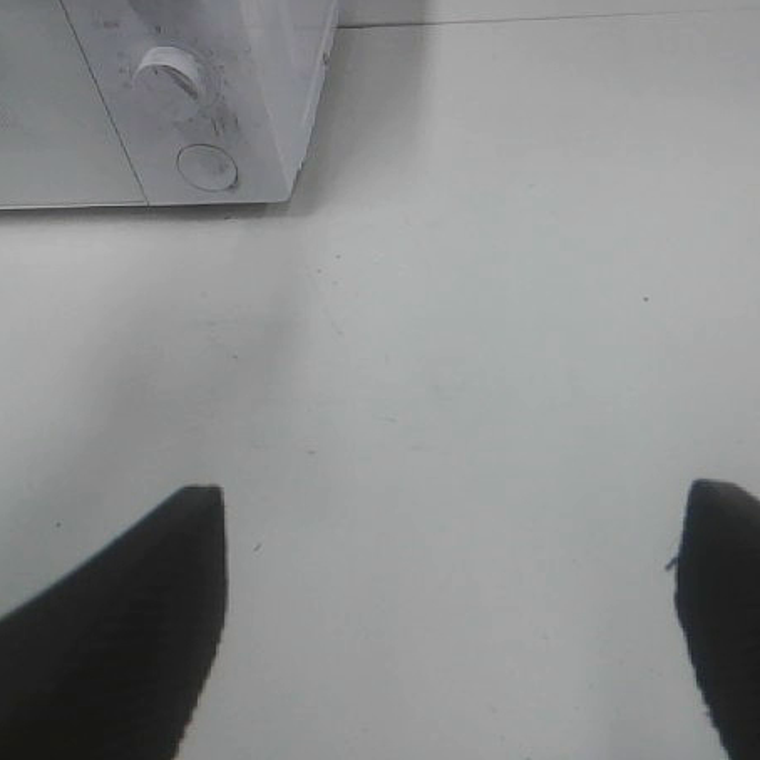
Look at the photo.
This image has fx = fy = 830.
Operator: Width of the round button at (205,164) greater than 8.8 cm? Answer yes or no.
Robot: no
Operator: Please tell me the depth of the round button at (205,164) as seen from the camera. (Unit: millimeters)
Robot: Depth: 512 mm.
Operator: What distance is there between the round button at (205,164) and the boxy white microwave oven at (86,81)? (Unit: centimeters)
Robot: Straight line: 7.8 cm.
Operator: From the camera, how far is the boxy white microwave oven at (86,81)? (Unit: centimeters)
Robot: That's 47.1 cm.
